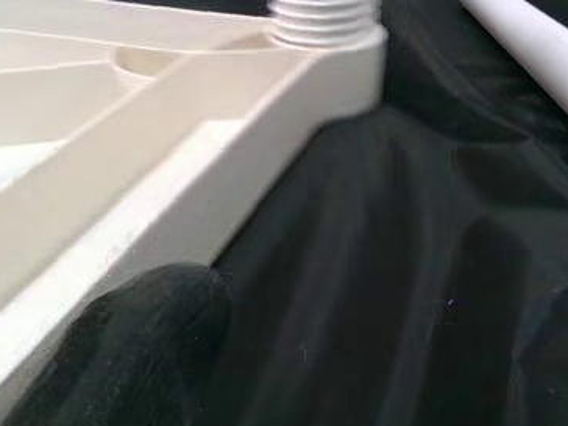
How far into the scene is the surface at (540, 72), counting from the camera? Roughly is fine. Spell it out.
Twenty-five centimetres.
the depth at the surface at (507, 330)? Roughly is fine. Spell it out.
Fifteen centimetres.
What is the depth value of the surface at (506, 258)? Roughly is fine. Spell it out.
Seventeen centimetres.
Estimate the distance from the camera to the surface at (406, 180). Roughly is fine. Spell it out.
Twenty-one centimetres.
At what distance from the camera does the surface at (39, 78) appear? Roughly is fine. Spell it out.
Twenty-four centimetres.
